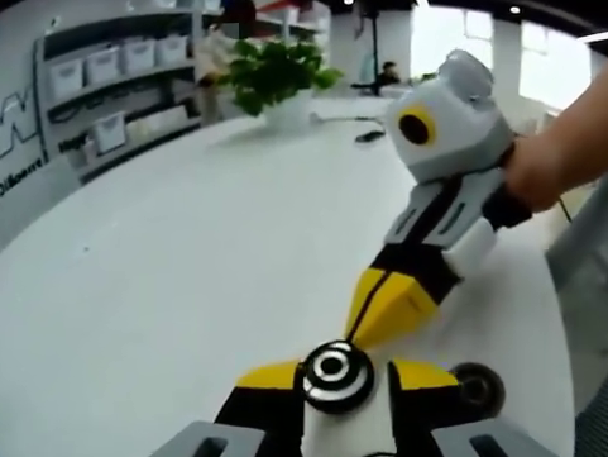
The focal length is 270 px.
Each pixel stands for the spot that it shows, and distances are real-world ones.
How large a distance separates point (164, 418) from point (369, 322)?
151mm

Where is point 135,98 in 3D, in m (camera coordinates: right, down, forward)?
(-1.658, -1.233, 1.989)

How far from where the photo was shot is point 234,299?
22.0 cm

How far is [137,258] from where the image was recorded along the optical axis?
292 millimetres

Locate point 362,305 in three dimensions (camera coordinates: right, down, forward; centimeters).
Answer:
(3.3, 4.5, 14.8)

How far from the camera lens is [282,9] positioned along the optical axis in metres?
2.700

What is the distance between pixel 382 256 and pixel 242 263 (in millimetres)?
145

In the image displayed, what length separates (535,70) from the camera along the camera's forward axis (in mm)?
2558

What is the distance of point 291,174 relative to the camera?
46.1 centimetres

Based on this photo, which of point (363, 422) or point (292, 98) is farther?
point (292, 98)

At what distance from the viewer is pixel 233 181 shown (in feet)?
1.521

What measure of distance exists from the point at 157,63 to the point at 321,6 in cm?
305.7

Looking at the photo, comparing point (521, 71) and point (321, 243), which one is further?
point (521, 71)

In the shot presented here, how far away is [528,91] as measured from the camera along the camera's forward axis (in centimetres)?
281.7

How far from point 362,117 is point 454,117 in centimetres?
84.6

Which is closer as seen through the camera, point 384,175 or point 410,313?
point 410,313

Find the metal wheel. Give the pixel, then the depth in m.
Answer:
(336,379), 0.130 m

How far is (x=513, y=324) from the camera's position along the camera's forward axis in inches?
5.93
